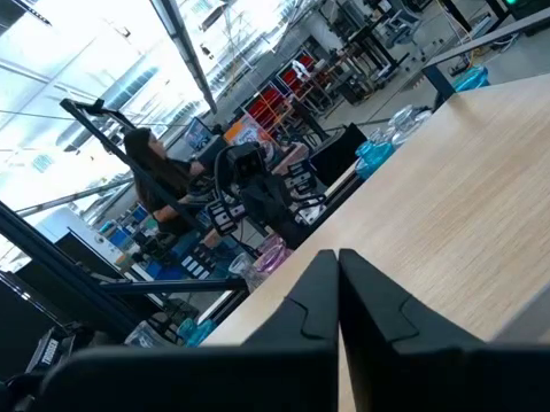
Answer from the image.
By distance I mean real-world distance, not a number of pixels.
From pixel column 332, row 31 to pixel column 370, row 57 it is 0.59 m.
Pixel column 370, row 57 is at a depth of 4.76 m.
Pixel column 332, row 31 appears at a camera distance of 4.70 m.
